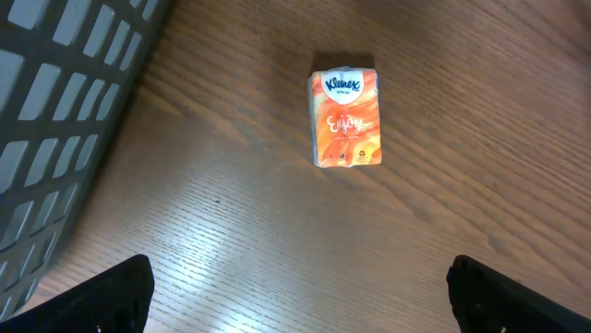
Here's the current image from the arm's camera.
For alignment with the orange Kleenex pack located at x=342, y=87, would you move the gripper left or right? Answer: For the orange Kleenex pack located at x=342, y=87, it's right.
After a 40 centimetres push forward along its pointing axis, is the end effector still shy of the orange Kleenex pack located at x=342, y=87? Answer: no
